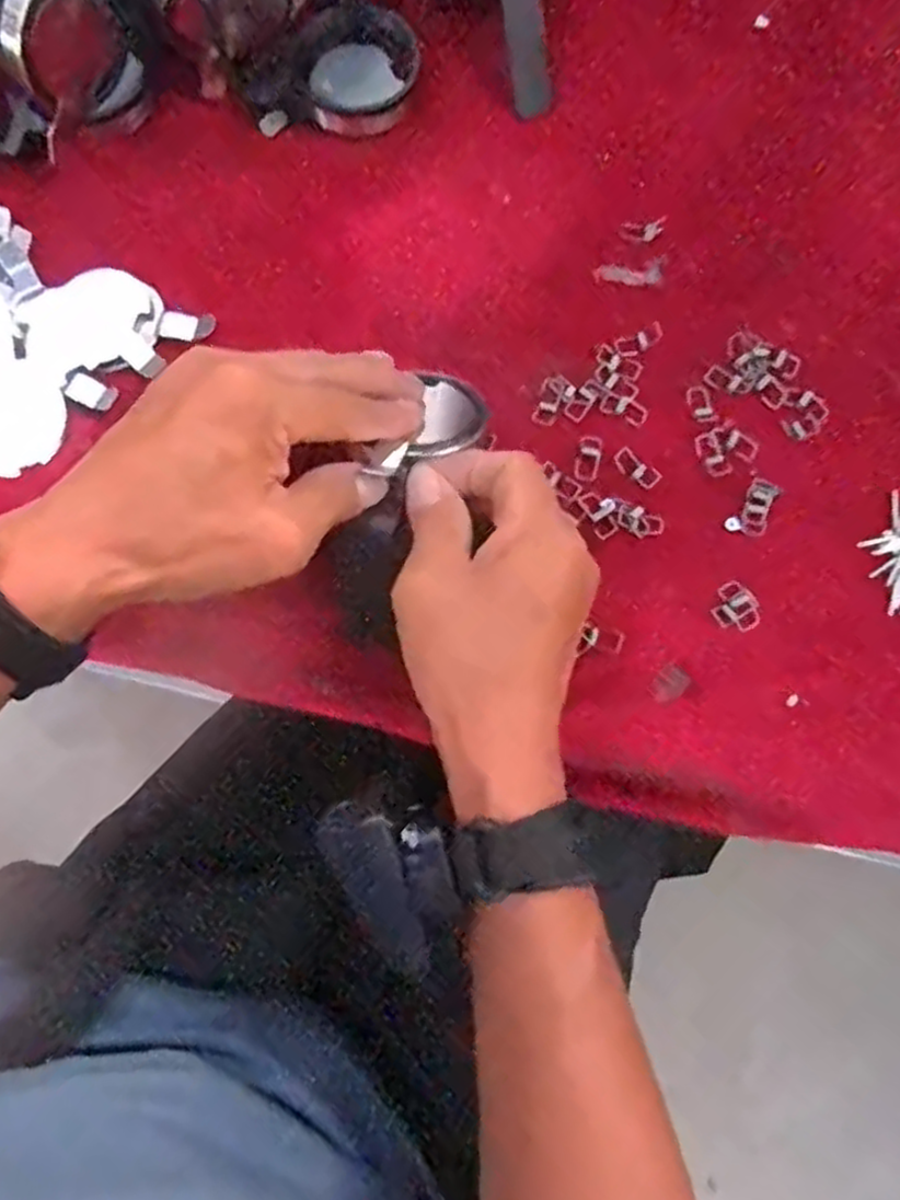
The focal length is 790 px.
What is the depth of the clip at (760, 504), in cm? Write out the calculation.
Opposite edges: (768, 481), (745, 534)
Physical span: about 2.8 cm
Span in pixels = sqrt((768 - 745)^2 + (534 - 481)^2) = 58 px
Depth = focal length * physical span / span in pixels = 790 * 2.8 / 58 = 38.1 cm
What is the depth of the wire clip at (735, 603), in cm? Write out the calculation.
Opposite edges: (710, 611), (760, 611)
Physical span: about 2.3 cm
Span in pixels = 760 - 710 = 50 px
Depth = focal length * physical span / span in pixels = 790 * 2.3 / 50 = 36.3 cm
